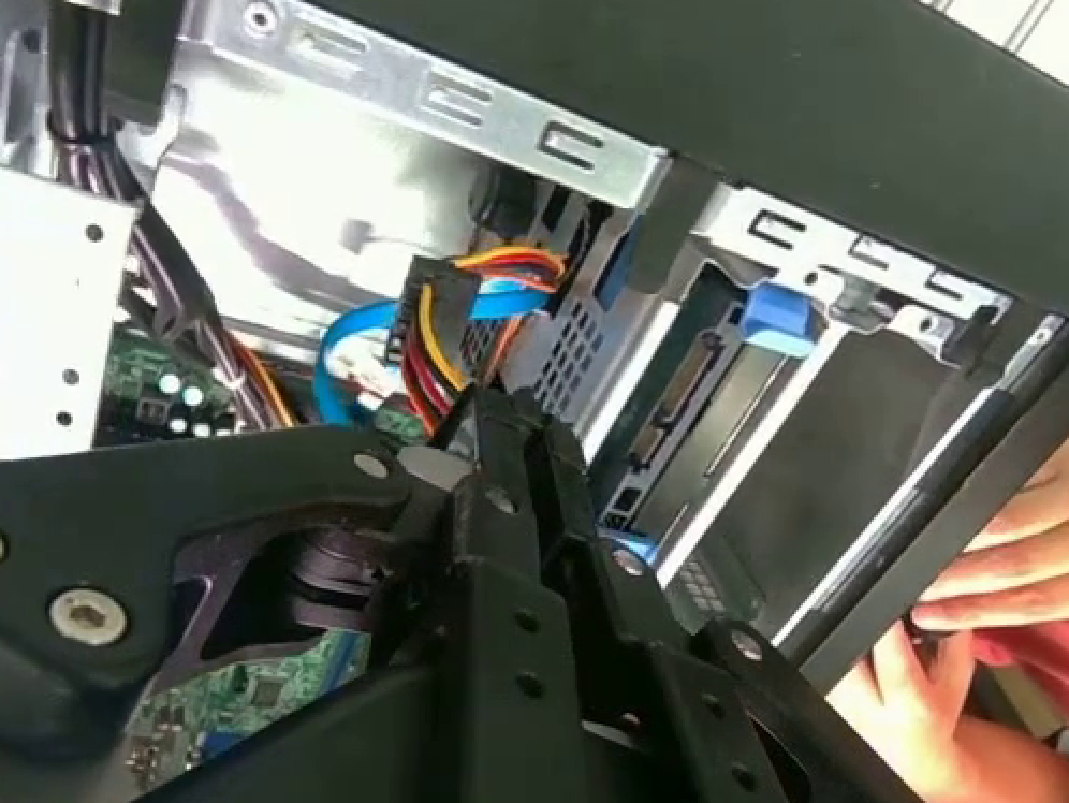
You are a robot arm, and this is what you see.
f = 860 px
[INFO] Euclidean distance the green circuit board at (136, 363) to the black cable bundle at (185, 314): 12.9 cm
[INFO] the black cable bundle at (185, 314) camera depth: 20.9 cm
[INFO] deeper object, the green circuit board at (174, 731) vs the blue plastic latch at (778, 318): the green circuit board
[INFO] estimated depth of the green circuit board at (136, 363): 32.5 cm
